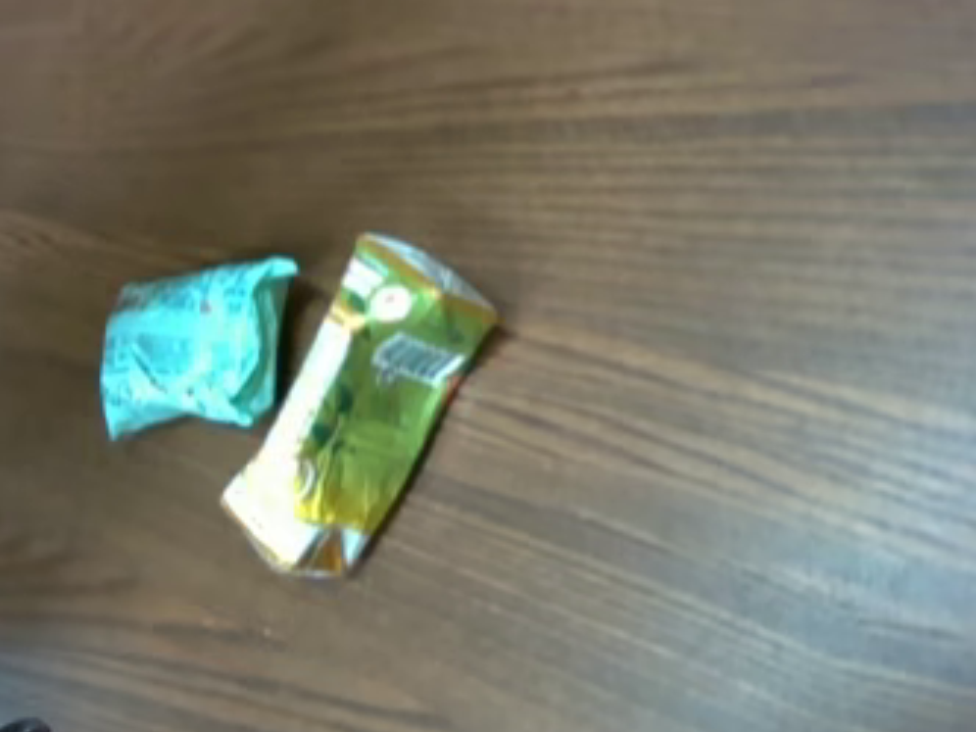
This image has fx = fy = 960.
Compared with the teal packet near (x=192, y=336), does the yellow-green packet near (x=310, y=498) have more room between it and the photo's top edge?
Yes.
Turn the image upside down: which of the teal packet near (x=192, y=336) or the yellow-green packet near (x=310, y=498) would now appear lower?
The teal packet.
